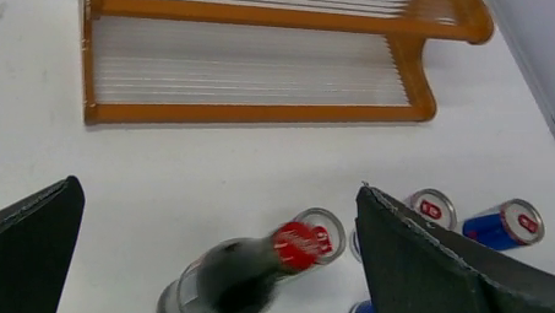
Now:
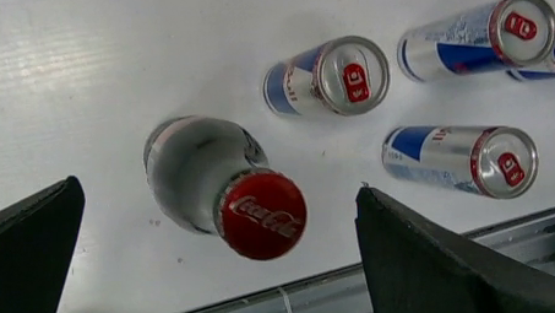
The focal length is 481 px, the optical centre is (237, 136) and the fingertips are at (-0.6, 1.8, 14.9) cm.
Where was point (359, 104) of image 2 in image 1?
[326, 256]
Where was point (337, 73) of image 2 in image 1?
[309, 232]
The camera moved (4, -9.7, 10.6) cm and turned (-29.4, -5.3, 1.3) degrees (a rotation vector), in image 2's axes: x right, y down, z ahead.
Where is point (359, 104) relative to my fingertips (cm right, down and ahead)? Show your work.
Match in image 1: (326, 256)
Lens distortion: small
Without the rotation = (326, 256) rotated by (29.4, 5.3, -1.3) degrees = (375, 1)
Shift in y = 1 - 104 = -103 px
Pixels from centre = 1 - 136 = -135 px
Depth = (focal length * move down - pixels from centre * move ahead) / shift = (481 * (-9.7) - (-135) * 10.6) / (-103) = (-4665.7 - (-1431)) / (-103) = -3234.7 / (-103) = 31.4 cm
Right of the camera = (x - centre x) * depth / focal length = (359 - 237) * 31.4 / 481 = 8.0 cm
Down from the camera = (y - centre y) * depth / focal length = (104 - 136) * 31.4 / 481 = -2.1 cm
Offset = (right, down, depth) - fingertips = (8.0, -2.1, 31.4) - (-0.6, 1.8, 14.9) = (8.6, -3.9, 16.5) cm
Between the fingers? no
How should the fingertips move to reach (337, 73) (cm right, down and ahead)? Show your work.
Match in image 1: (309, 232)
Lens distortion: small
Without the rotation = (309, 232) rotated by (29.4, 5.3, -1.3) degrees = (359, -24)
Shift in y = -24 - 73 = -97 px
Pixels from centre = -24 - 136 = -160 px
Depth = (focal length * move down - pixels from centre * move ahead) / shift = (481 * (-9.7) - (-160) * 10.6) / (-97) = (-4665.7 - (-1696)) / (-97) = -2969.7 / (-97) = 30.6 cm
Right of the camera = (x - centre x) * depth / focal length = (337 - 237) * 30.6 / 481 = 6.4 cm
Down from the camera = (y - centre y) * depth / focal length = (73 - 136) * 30.6 / 481 = -4.0 cm
Offset = (right, down, depth) - fingertips = (6.4, -4.0, 30.6) - (-0.6, 1.8, 14.9) = (7.0, -5.8, 15.7) cm
Between the fingers? no
